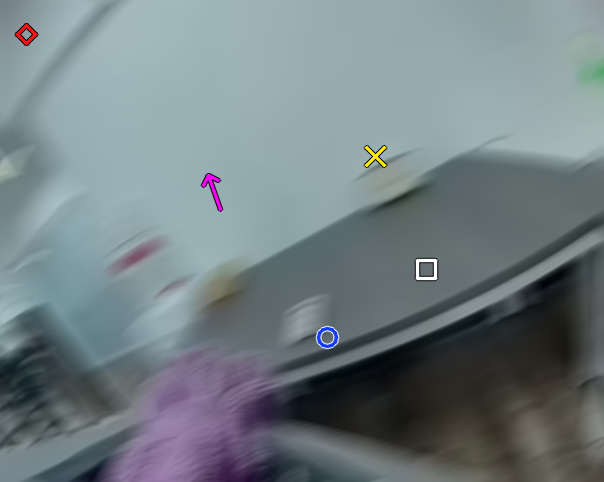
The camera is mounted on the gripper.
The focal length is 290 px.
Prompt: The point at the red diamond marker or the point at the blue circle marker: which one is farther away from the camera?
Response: The point at the red diamond marker.

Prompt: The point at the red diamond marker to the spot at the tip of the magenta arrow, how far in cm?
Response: Around 127.9 cm.

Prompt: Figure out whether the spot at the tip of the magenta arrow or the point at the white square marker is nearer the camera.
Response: The point at the white square marker.

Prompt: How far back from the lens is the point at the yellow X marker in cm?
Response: Around 118.8 cm.

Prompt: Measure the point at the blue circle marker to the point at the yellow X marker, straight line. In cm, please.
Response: Around 84.7 cm.

